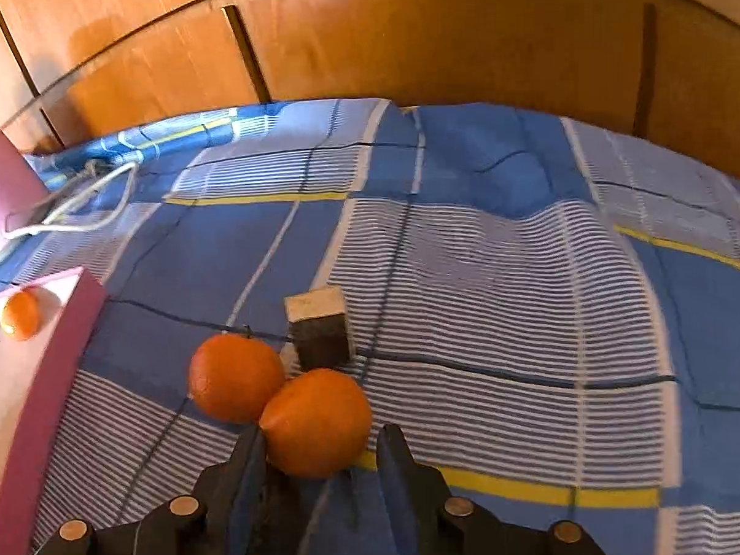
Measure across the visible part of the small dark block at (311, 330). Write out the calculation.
True span ≈ 2.3 cm
Endpoints: (289, 334), (347, 324)
Span in pixels = √((347 − 289)² + (334 − 324)²) = 59 px
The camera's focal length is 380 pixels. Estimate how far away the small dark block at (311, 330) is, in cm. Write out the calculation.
Depth = focal length × true span ÷ span in pixels = 380 × 2.3 ÷ 59 = 14.8 cm
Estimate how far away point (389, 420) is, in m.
0.146
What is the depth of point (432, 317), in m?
0.170
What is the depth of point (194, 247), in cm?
24.7
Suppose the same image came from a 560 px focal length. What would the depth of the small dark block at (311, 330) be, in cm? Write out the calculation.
Depth = focal length × true span ÷ span in pixels = 560 × 2.3 ÷ 59 = 21.8 cm
